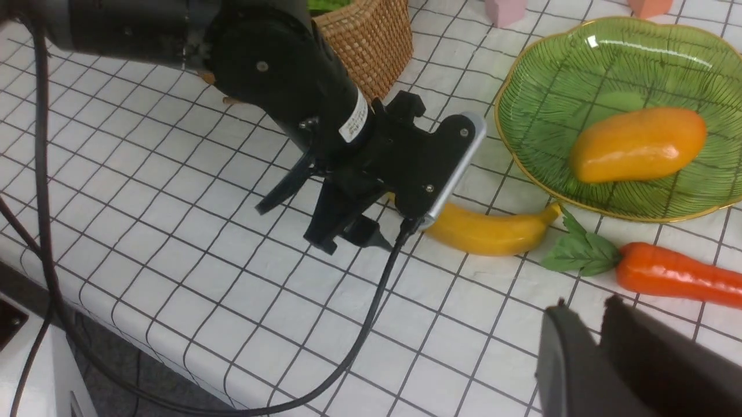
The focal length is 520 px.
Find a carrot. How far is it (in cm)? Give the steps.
Position in the image: (678, 281)
Opposite edges: (639, 292), (656, 245)
Apparent size = sqrt((656 - 639)^2 + (292 - 245)^2) = 50 px
Actual size: about 4.0 cm
Distance from the camera = focal length * actual size / apparent size = 520 * 4.0 / 50 = 41.6 cm
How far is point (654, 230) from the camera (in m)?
0.472
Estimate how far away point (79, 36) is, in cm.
25.6
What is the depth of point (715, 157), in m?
0.502
